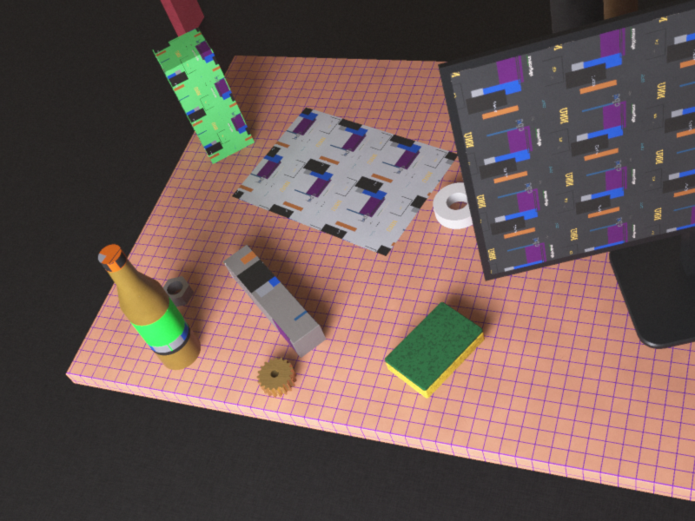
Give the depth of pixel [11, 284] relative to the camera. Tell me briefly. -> 2.35 meters or so.
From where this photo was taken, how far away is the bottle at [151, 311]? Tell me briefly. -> Looks like 1.19 meters.
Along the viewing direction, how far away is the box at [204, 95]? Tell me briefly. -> 1.43 meters or so.
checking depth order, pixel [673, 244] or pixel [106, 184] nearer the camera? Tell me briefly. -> Pixel [673, 244].
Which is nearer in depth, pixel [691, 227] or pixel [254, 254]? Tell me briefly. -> I'd say pixel [691, 227].
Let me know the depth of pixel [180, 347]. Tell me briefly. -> The camera is 1.27 meters from pixel [180, 347].
